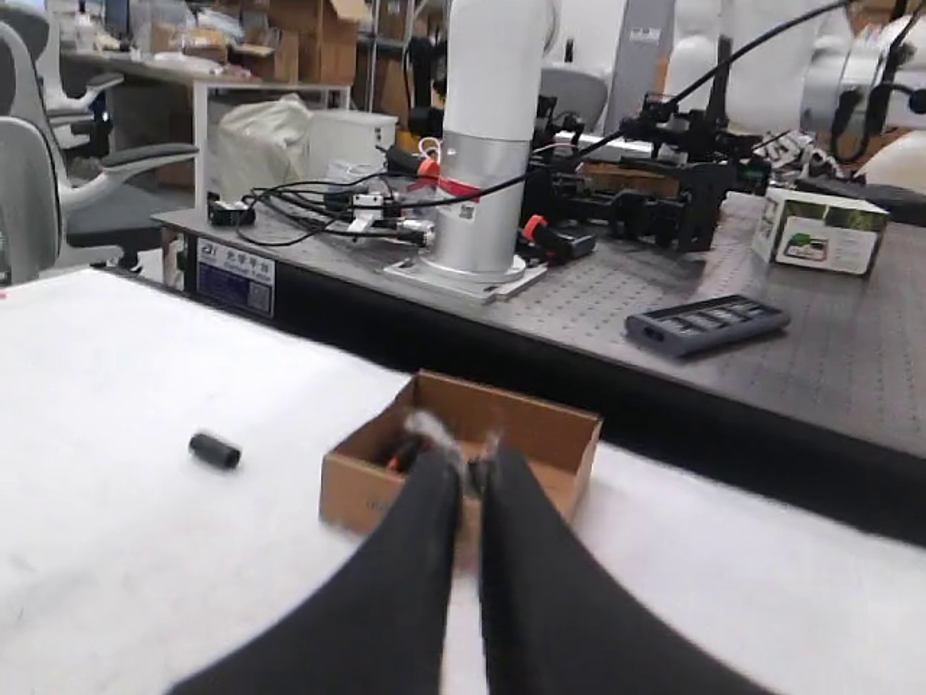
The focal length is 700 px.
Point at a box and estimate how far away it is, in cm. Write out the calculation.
Location: (808, 230)
Endpoints: (815, 268), (826, 196)
Size in the image = √((826 - 815)² + (268 - 196)²) = 73 px
Actual size ≈ 9.9 cm
Depth = focal length × actual size / size in the image = 700 × 9.9 / 73 = 94.9 cm
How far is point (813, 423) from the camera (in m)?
0.544
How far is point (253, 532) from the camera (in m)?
0.428
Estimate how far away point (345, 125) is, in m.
3.481
